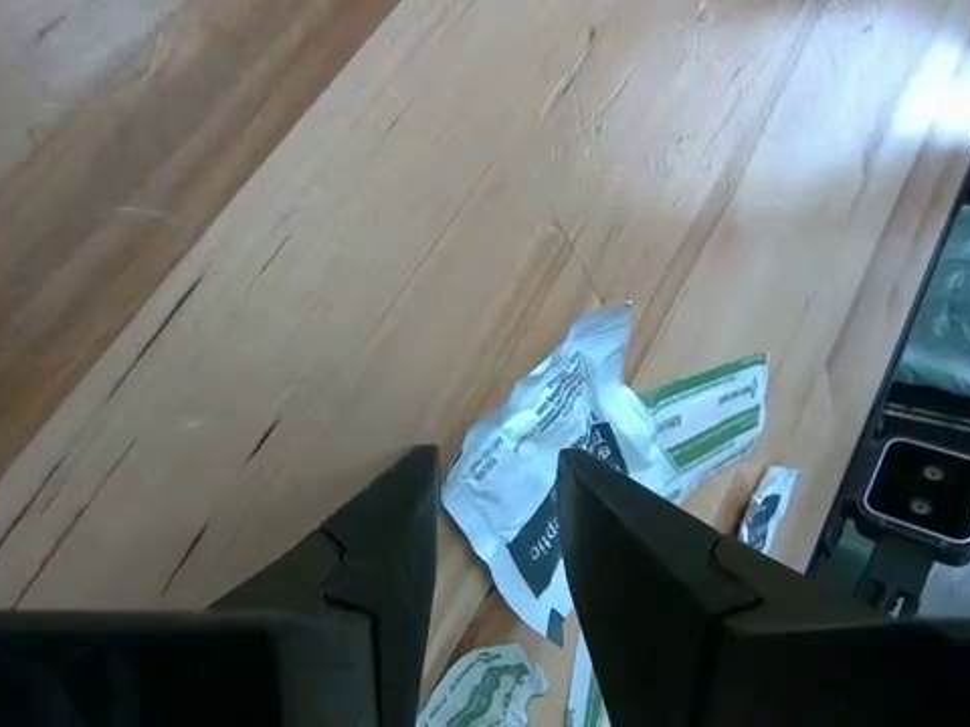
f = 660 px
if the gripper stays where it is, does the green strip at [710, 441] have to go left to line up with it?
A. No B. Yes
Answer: B.
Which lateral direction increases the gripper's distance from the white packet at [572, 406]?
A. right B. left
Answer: B.
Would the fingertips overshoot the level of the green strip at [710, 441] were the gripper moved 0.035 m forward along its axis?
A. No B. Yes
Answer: A.
